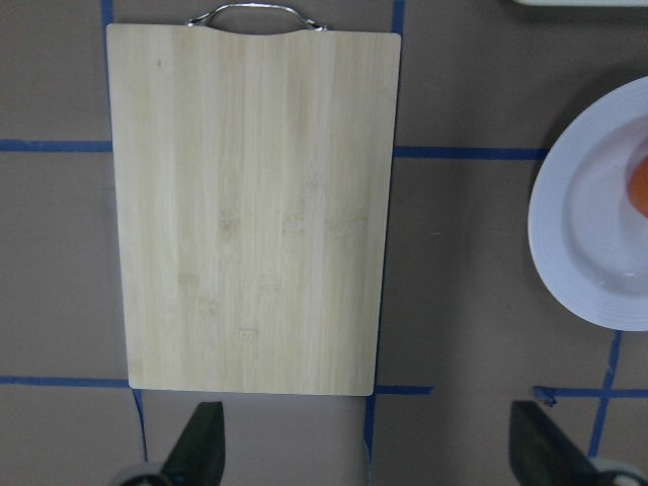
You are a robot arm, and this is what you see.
Based on this wrist cam shot, is the plate located at (588,237) left of where the TCP is now? Return a boolean.
False
Could you estimate how far the plate located at (588,237) is from the camera?
42.8 centimeters
